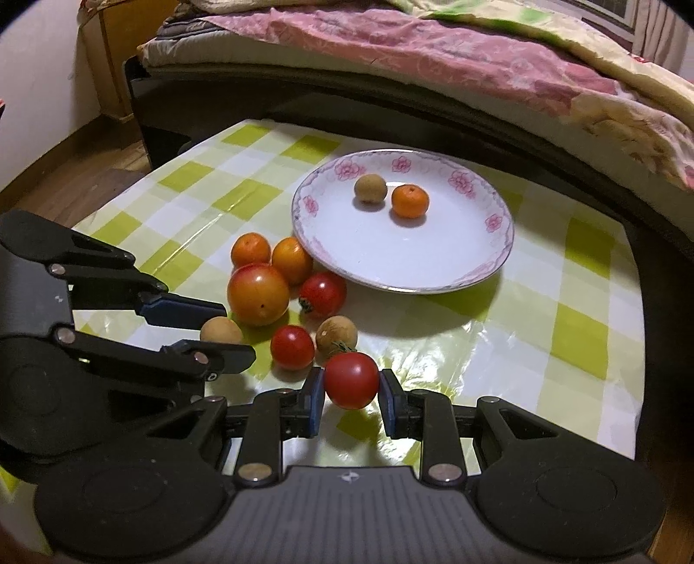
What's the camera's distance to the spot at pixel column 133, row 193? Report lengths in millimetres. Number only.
322

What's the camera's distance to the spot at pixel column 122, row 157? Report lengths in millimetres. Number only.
912

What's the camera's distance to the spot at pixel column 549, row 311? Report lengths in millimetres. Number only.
225

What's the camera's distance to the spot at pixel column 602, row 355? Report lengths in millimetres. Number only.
197

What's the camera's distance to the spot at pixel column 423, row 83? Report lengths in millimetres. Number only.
282

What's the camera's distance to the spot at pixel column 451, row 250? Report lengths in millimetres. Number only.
255

